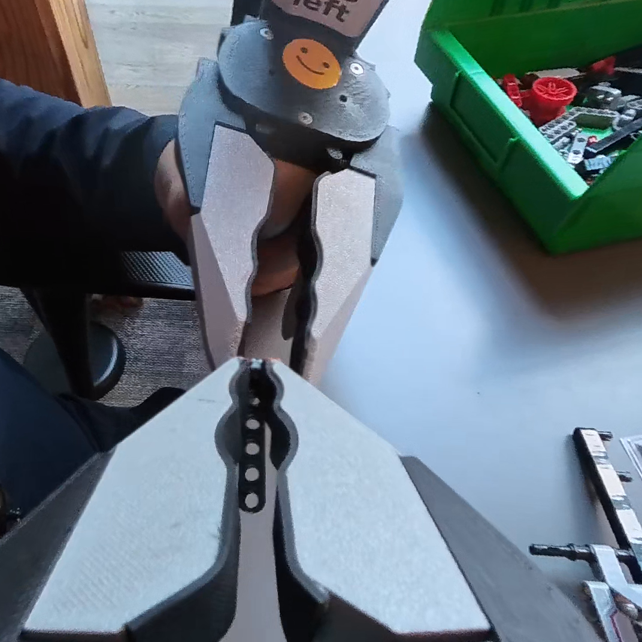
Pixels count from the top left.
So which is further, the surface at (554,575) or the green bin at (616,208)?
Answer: The green bin at (616,208)
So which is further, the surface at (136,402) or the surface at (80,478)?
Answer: The surface at (136,402)
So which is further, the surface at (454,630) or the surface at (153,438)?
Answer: The surface at (153,438)
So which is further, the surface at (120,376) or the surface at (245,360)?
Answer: The surface at (120,376)
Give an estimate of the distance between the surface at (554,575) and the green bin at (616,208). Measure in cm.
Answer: Approximately 20.9 centimetres
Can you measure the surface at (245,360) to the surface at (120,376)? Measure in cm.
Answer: Approximately 112.1 centimetres
